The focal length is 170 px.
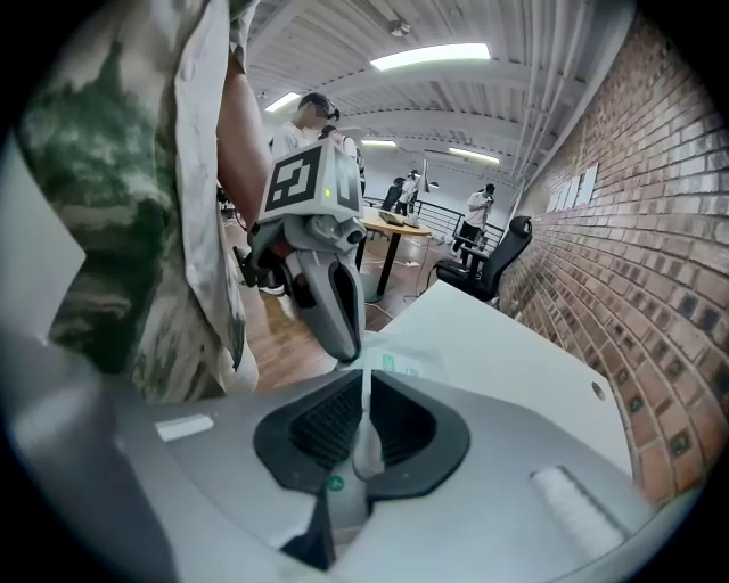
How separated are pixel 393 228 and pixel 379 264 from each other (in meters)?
1.288

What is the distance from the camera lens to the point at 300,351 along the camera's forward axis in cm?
101.8

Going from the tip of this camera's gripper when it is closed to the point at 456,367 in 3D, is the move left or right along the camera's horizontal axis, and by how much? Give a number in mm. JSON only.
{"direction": "right", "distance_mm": 130}

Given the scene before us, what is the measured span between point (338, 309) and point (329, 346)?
0.034 m

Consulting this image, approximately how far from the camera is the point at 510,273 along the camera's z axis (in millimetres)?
1987

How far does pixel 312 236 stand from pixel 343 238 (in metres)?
0.036

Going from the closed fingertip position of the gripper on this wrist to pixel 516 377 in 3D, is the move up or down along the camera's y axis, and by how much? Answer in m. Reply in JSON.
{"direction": "down", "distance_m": 0.088}

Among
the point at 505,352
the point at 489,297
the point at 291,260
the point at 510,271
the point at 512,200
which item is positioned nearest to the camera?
the point at 291,260

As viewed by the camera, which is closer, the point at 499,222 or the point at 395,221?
the point at 395,221

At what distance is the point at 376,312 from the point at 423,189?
1034 millimetres

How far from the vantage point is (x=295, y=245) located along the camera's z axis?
12.7 centimetres

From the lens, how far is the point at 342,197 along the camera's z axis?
139 mm

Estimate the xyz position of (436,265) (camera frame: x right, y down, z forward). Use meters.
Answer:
(0.638, -0.188, 1.484)

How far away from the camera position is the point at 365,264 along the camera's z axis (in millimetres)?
2214

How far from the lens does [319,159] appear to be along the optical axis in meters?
0.111

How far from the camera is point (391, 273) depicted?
213.4 centimetres

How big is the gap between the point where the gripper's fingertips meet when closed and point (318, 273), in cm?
8.0

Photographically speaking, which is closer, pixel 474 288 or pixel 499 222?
pixel 474 288

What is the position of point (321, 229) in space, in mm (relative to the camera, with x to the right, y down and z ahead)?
(-39, -50, 143)

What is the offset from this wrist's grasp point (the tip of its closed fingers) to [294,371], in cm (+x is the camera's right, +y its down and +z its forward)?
(-41.3, 44.5, 79.0)

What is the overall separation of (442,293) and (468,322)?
10.4cm

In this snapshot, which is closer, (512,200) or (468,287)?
(468,287)

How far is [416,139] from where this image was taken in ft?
12.363

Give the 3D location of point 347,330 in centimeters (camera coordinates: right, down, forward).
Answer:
(-1.7, 4.0, 15.0)

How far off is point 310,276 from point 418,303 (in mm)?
250

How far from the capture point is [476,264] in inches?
45.91

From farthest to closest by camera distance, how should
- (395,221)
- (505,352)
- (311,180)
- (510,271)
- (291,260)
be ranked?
1. (510,271)
2. (395,221)
3. (505,352)
4. (291,260)
5. (311,180)
